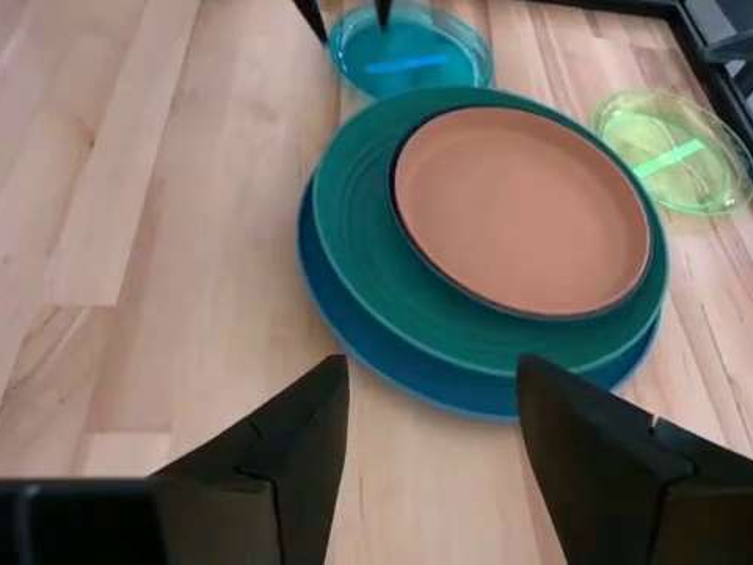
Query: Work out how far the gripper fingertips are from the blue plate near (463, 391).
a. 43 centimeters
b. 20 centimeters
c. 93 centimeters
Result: b.
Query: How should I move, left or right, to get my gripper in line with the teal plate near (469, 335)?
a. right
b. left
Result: a.
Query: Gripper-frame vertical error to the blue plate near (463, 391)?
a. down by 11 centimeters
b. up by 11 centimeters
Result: a.
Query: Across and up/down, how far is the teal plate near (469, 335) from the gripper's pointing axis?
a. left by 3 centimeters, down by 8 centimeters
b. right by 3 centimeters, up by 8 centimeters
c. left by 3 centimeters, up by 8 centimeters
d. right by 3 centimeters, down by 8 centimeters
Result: d.
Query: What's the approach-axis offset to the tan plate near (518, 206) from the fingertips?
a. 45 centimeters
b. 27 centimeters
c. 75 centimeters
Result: b.
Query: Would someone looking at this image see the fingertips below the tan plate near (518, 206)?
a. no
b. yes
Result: b.
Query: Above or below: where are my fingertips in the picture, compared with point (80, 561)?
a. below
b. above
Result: b.
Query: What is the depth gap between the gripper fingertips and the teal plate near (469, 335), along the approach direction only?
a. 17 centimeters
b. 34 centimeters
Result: a.
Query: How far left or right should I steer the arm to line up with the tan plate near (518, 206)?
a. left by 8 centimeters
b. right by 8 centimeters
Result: b.
